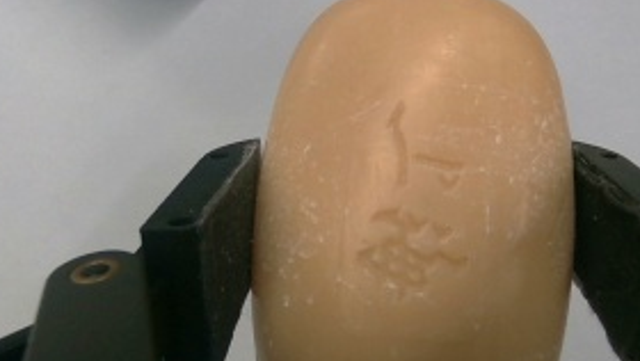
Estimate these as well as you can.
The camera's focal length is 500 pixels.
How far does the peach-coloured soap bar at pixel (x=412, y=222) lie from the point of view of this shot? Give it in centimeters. 7.9 centimeters
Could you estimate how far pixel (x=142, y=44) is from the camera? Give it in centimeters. 22.3 centimeters
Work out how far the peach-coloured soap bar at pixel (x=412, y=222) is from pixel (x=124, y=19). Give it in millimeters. 196 millimeters
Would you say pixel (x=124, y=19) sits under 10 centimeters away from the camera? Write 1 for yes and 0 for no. 0
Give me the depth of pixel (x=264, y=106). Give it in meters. 0.207 meters
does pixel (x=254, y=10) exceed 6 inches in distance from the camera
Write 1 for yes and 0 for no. 1
